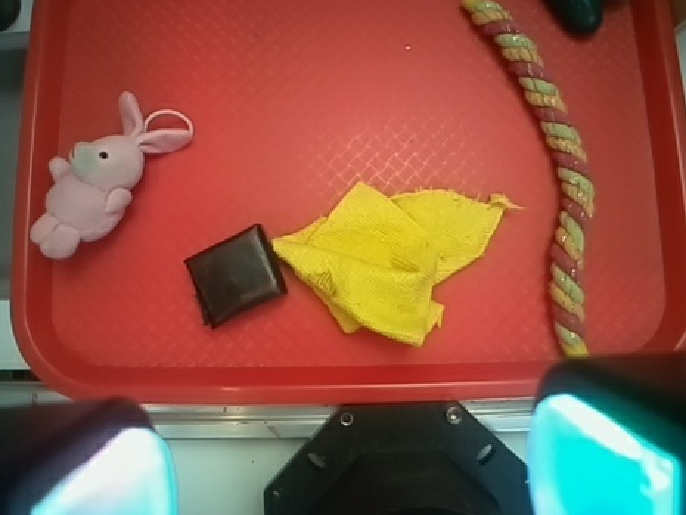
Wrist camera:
Q: If I'm looking through this camera, how far away is point column 170, row 421? Round it.
A: The distance from the camera to point column 170, row 421 is 29 cm.
Q: Next, the distance between point column 432, row 273 and point column 170, row 421. Round it.
A: As the crow flies, point column 432, row 273 to point column 170, row 421 is 17 cm.
Q: Work out how far point column 446, row 105 is from the camera's viewpoint. Round it.
A: From the viewpoint of this photo, point column 446, row 105 is 29 cm away.
